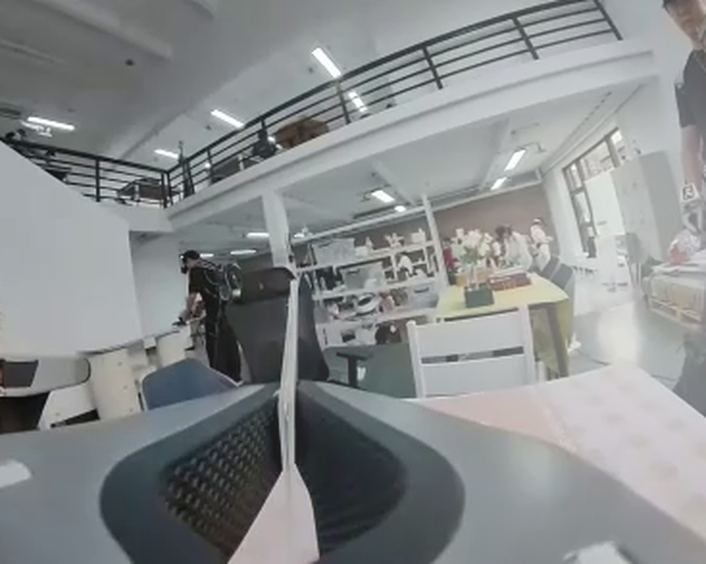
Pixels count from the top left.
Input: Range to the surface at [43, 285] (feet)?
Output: 5.6
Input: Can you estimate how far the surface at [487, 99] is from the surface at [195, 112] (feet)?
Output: 19.5
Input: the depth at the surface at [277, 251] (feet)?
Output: 12.9
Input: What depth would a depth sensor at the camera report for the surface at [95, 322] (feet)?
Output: 7.2
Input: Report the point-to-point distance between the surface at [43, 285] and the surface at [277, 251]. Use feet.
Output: 9.3
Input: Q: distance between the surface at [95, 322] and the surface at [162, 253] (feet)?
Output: 12.4
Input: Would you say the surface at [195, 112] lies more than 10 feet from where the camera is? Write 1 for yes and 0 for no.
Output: 1
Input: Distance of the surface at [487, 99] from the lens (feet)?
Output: 9.4
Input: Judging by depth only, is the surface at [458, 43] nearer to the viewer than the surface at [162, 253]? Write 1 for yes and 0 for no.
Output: 1
